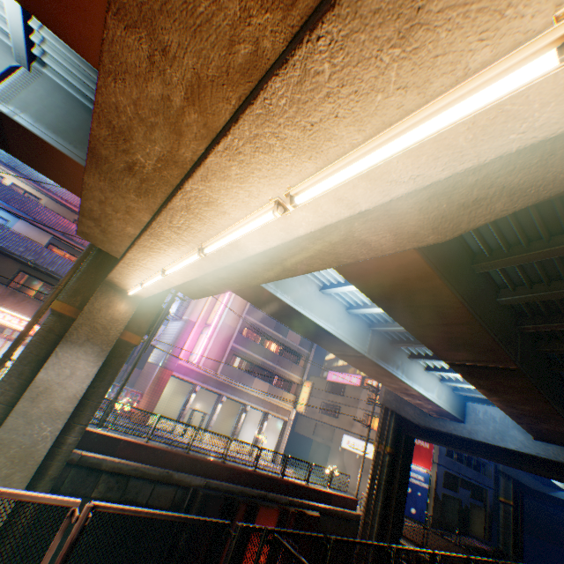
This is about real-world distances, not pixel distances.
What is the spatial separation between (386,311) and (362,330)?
4831 millimetres

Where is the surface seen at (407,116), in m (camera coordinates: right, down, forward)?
(0.90, -1.19, 2.03)

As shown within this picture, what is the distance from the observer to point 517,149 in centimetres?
198

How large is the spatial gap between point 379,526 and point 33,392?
21.4 meters

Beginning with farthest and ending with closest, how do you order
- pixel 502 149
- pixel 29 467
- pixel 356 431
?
1. pixel 356 431
2. pixel 29 467
3. pixel 502 149

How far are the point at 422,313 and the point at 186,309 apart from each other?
77.4 feet

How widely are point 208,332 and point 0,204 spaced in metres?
17.4

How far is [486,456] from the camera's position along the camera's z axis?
55.7 ft

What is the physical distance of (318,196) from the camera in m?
3.04

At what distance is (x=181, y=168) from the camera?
14.5ft

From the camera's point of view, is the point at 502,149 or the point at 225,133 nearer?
the point at 502,149

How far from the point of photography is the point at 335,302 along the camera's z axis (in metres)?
11.9

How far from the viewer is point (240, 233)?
403cm

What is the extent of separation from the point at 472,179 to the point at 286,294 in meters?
7.66

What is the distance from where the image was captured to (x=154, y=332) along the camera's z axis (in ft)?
48.3

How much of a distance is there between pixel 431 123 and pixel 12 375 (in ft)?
42.0

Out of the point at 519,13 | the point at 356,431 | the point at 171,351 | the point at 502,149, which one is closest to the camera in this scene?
the point at 519,13

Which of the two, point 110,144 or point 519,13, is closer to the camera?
point 519,13

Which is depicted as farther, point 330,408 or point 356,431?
point 330,408

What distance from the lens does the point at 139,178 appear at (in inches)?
199

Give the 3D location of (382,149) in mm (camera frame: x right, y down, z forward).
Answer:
(787, -1044, 2219)

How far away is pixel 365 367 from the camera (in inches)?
563

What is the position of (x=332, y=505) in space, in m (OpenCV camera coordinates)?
(3.52, 15.53, 19.61)
